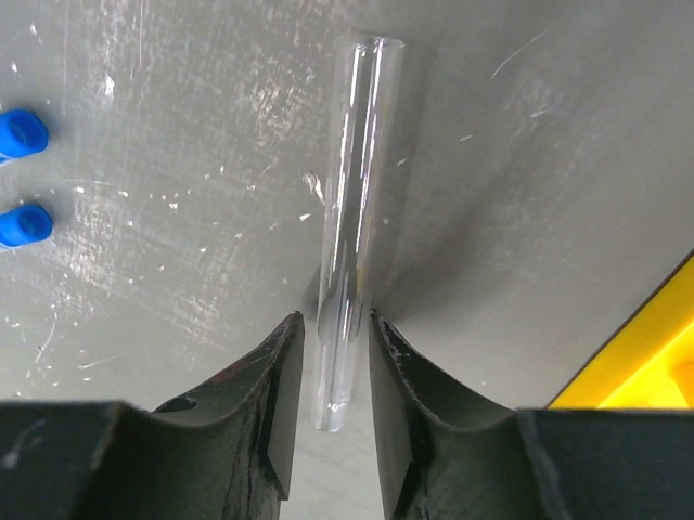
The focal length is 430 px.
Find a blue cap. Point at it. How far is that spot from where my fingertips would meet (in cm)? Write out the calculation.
Where the fingertips would meet: at (336, 321), depth ≈ 14.9 cm
Blue cap: at (27, 224), depth ≈ 14.1 cm
Ahead = object depth − fingertip depth = 14.1 − 14.9 = -0.8 cm
Right of the fingertips ≈ -10.4 cm
Down from the fingertips ≈ -3.3 cm
Distance = √(ahead² + right² + down²) = √((-0.8)² + (-10.4)² + (-3.3)²) = 10.9 cm
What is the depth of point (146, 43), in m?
0.109
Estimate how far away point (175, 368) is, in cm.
19.0
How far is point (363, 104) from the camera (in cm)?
10.7
